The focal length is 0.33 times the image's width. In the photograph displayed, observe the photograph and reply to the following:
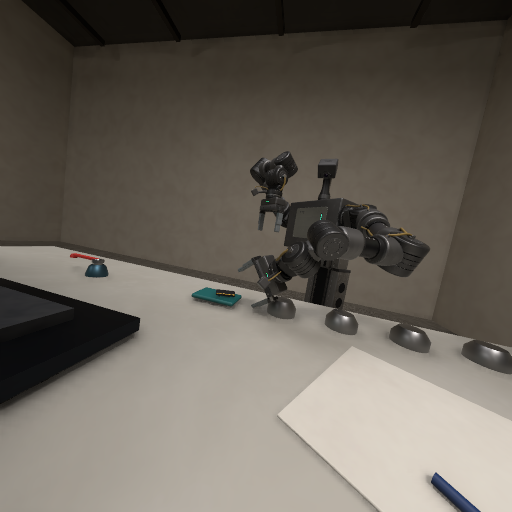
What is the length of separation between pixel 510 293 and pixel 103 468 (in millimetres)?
4069

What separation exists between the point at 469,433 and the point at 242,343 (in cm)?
35.7

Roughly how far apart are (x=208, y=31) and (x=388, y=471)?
660.0 centimetres

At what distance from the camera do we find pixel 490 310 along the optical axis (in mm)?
2665

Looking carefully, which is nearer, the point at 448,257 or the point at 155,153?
the point at 448,257

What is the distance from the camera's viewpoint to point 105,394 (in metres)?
0.24

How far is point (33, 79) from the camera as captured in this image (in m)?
4.59

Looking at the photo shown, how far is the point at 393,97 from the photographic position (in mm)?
3658

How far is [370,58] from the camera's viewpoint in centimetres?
370.7

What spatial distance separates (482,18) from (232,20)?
440.5 cm

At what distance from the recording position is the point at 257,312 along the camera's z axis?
59.3cm

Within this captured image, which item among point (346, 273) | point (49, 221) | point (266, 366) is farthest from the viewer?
point (49, 221)

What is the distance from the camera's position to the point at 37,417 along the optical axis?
20.4cm

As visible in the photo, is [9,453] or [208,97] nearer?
[9,453]

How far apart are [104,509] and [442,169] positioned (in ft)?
17.07

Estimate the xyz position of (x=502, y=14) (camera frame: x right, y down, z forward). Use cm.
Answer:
(403.8, -395.6, 318.7)

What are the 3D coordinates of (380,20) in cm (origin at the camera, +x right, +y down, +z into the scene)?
(226.1, -427.6, 353.3)

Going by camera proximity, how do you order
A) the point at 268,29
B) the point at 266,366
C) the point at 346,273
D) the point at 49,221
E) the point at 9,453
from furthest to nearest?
the point at 49,221 → the point at 268,29 → the point at 346,273 → the point at 266,366 → the point at 9,453

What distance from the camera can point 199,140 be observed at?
455.6cm

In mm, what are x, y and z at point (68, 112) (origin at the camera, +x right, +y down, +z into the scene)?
(-5130, -3926, 5323)

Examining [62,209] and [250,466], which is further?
[62,209]

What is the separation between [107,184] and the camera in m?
5.20

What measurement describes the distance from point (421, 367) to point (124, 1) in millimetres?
7054
